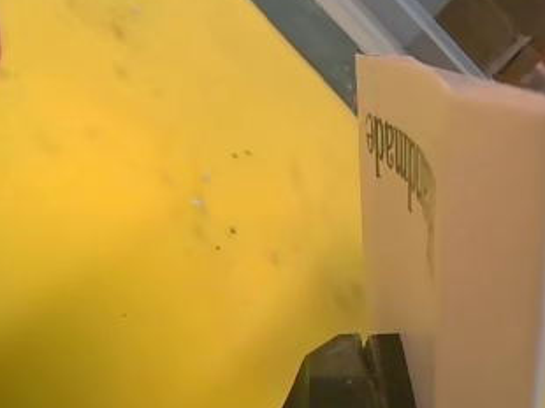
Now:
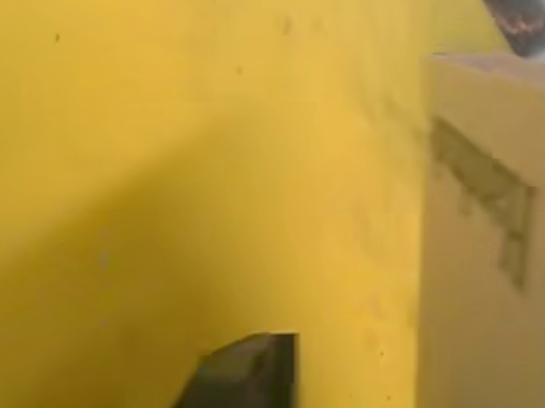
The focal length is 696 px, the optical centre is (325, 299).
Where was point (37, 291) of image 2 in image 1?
out of view
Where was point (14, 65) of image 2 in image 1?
[101, 345]
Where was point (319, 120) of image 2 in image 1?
[311, 324]
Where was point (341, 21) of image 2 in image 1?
[313, 239]
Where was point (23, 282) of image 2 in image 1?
out of view
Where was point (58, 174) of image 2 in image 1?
out of view
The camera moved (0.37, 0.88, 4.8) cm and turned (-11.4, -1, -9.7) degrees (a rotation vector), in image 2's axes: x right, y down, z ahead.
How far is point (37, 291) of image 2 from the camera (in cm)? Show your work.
In image 1: out of view, so can't triangulate
Depth by eye ≈ 10.5 cm
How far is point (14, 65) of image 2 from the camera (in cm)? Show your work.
In image 1: (101, 345)
Lens distortion: small
With the camera's turn undone = (101, 345) rotated by (11.4, 1, 9.7) degrees = (119, 169)
Disparity in x = 119 - 14 = 105 px
Pixels from centre = 119 - 325 = -206 px
Depth = (focal length · move right - pixels from centre · move ahead) / disparity = (696 · 0.37 - (-206) · 4.8) / 105 = (257.52 - (-988.8)) / 105 = 1246.32 / 105 = 11.9 cm
